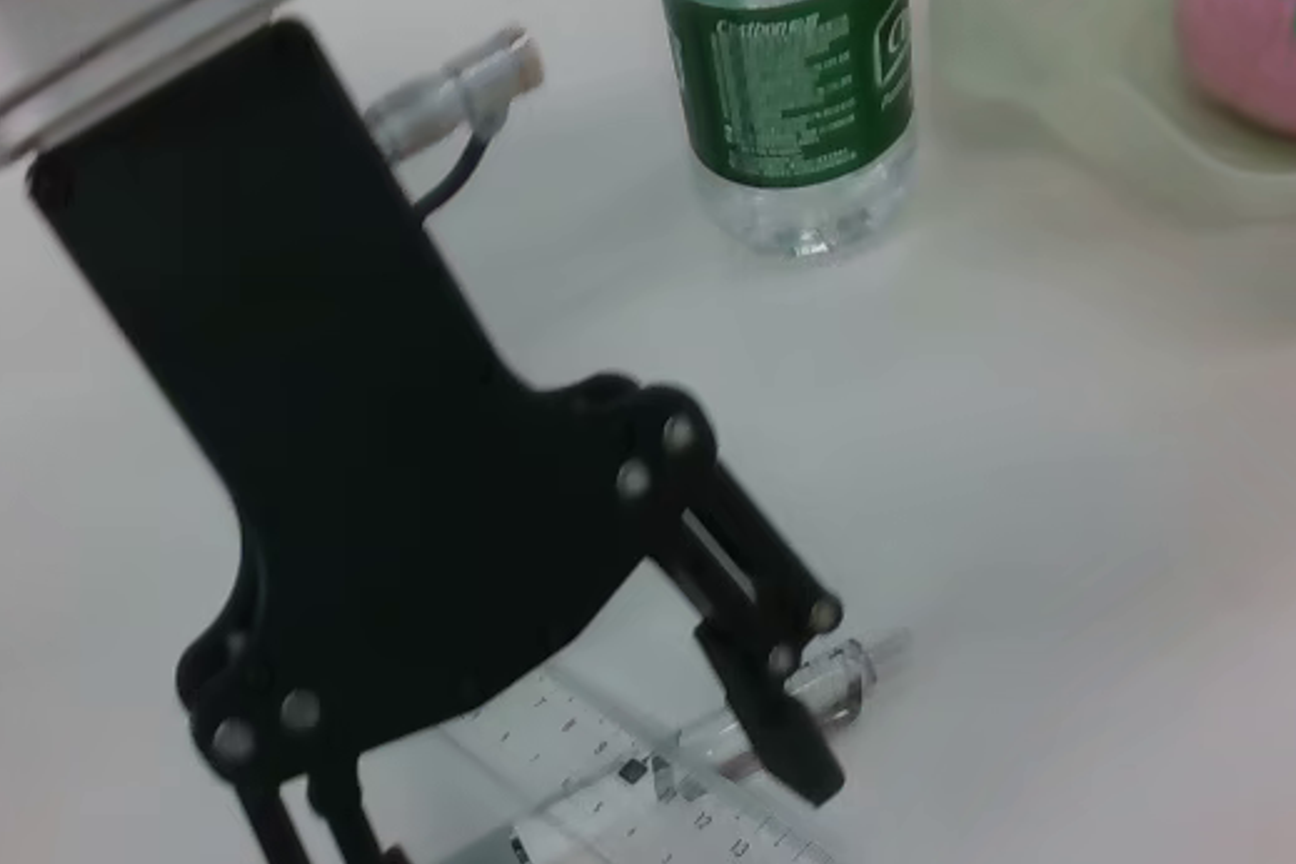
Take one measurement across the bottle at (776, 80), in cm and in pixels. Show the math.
Real span ≈ 5.6 cm
Opposite edges: (679, 85), (909, 75)
Span in the image = √((909 − 679)² + (85 − 75)²) = 230 px
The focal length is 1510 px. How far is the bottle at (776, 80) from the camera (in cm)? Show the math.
Distance = focal length × real span ÷ span in the image = 1510 × 5.6 ÷ 230 = 36.8 cm
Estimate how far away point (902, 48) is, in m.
0.37
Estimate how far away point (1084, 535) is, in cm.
34.0
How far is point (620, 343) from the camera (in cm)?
40.7
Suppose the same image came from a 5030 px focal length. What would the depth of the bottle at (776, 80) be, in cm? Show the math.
Distance = focal length × real span ÷ span in the image = 5030 × 5.6 ÷ 230 = 122.5 cm
